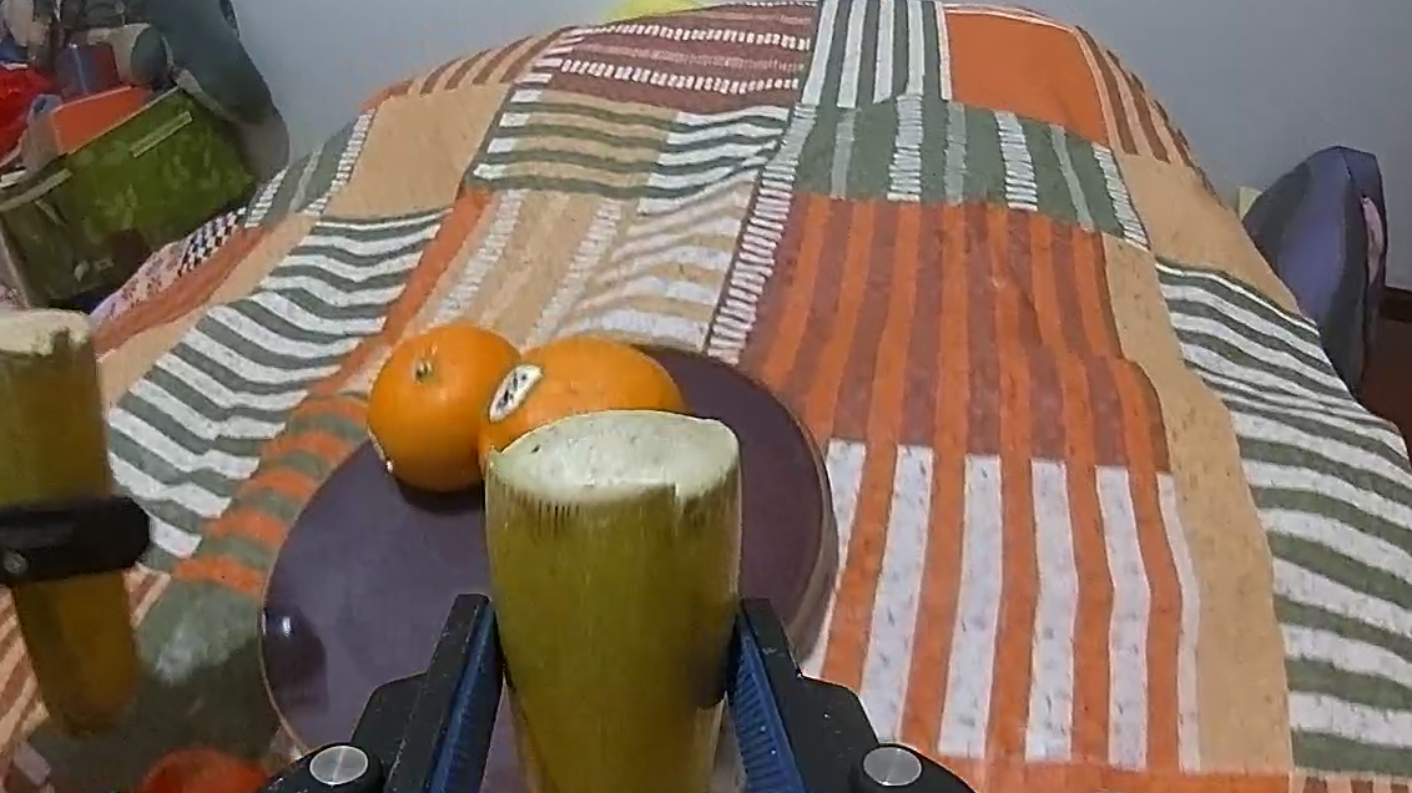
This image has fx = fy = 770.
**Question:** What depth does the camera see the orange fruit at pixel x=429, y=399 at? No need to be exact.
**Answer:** around 266 millimetres

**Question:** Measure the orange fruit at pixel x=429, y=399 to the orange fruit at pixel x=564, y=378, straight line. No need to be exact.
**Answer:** around 59 millimetres

